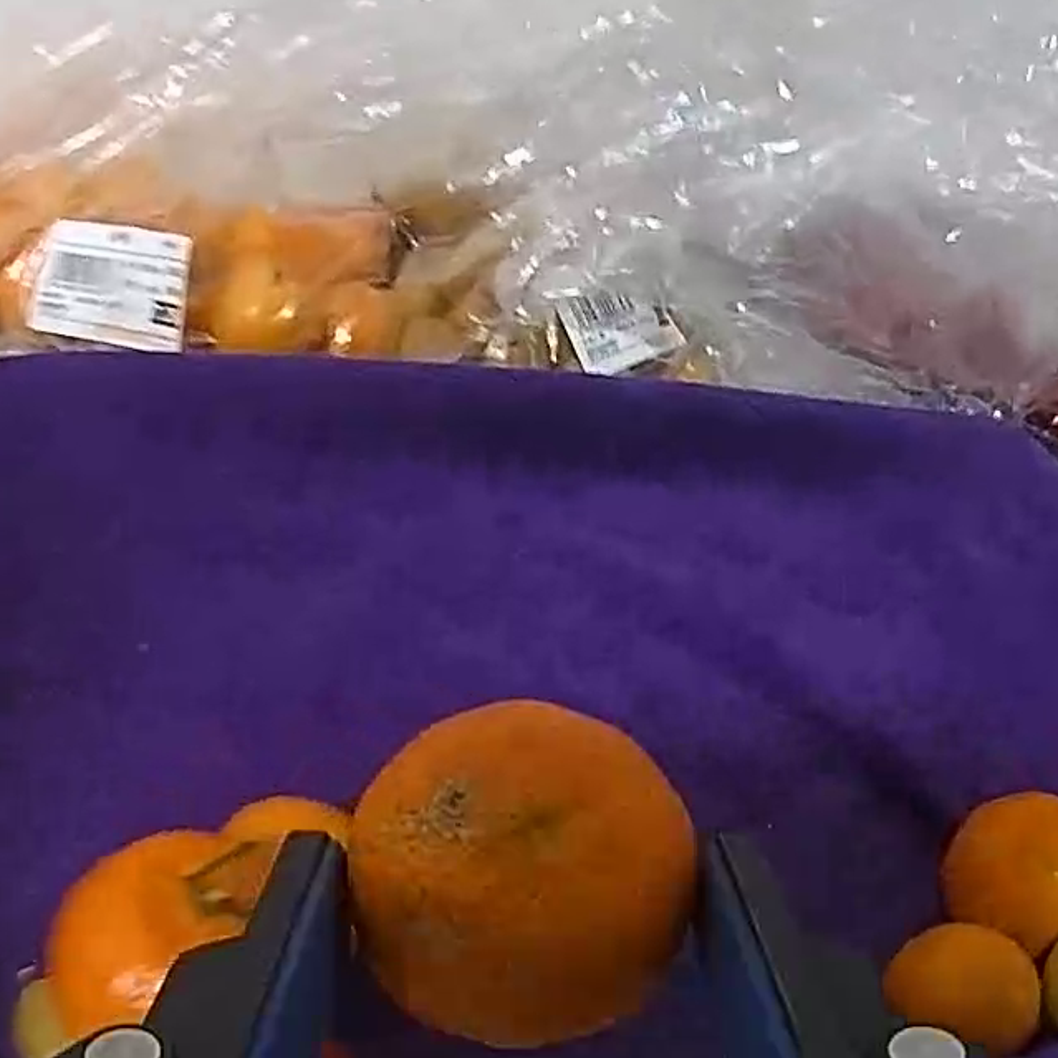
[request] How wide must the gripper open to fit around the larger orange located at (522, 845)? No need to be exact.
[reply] Width-wise, the larger orange located at (522, 845) comes in at 0.04 metres.
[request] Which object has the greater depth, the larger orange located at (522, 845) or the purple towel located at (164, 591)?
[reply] Of the larger orange located at (522, 845) and the purple towel located at (164, 591), the one with the larger depth is the purple towel.
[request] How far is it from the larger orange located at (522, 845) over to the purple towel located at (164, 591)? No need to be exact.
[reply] The larger orange located at (522, 845) and the purple towel located at (164, 591) are 0.16 metres apart.
